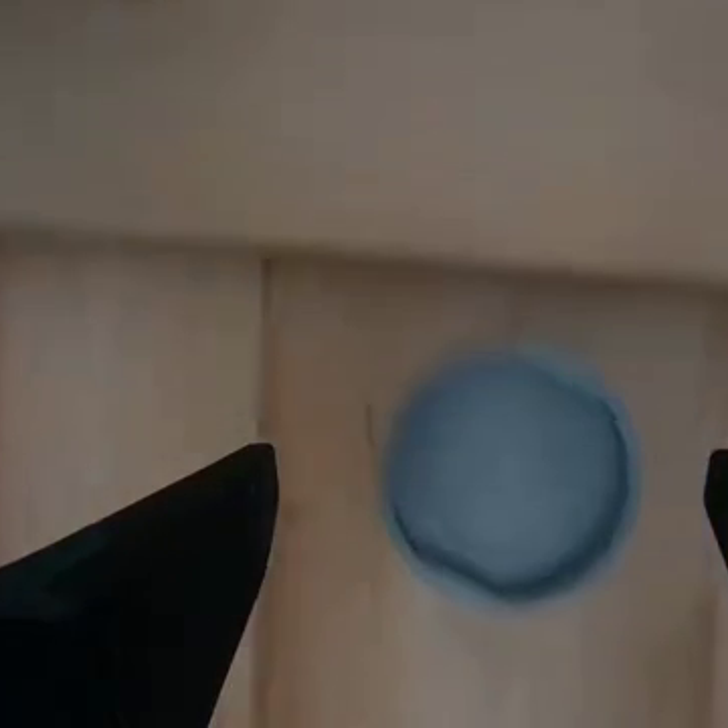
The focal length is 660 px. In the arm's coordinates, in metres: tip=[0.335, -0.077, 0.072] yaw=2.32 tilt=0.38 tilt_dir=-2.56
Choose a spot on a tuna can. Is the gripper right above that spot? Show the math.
Tuna can: at (508, 476)
Spot straight below the gripper: (472, 450)
Gap right in the image ≈ 0.009 m
Gap up in the image ≈ -0.007 m
Image right, in the arm's axes = (cos(yaw), sin(yaw)) = (cos(2.32), sin(2.32)) = (-0.681, 0.732)
Image up, in the arm's axes = (-sin(yaw), cos(yaw)) = (-0.732, -0.681)
Move = gap right × image right + gap up × image up = 0.009 × (-0.681, 0.732) + (-0.007) × (-0.732, -0.681) = (-0.001, 0.011) m
New position = tip + move = (0.335, -0.077) + (-0.001, 0.011) = (0.334, -0.066) m
Length of the move = √((-0.001)² + 0.011²) = 0.011 m
Lined up (within 0.02 m)? 0.011 < 0.02, so yes
